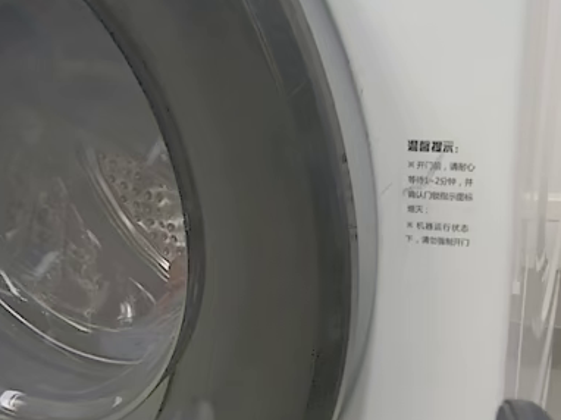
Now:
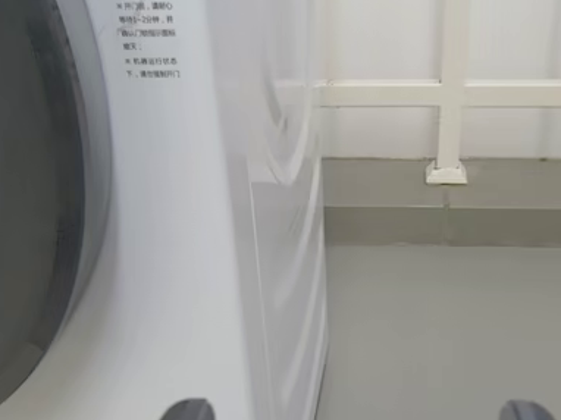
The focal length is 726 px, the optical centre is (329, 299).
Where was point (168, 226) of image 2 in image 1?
[425, 406]
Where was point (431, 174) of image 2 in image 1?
out of view
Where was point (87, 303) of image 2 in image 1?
out of view
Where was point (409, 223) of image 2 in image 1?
out of view
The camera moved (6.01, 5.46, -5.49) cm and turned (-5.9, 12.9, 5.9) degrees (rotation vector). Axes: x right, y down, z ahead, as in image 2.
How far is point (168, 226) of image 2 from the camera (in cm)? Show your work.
In image 1: (425, 406)
Lens distortion: small
Corrected for the turn = (425, 406) rotated by (5.9, -12.9, -5.9) degrees = (267, 328)
Disparity in y = 328 − 226 = 102 px
Pixels from centre = 328 − 299 = 29 px
Depth = (focal length × move down − pixels from centre × move ahead) ÷ disparity = (726 × 5.46 − 29 × (-5.49)) ÷ 102 = (3963.96 − (-159.21)) ÷ 102 = 4123.17 ÷ 102 = 40.4 cm
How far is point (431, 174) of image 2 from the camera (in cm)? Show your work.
In image 1: out of view, so can't triangulate
Depth ≈ 114.2 cm
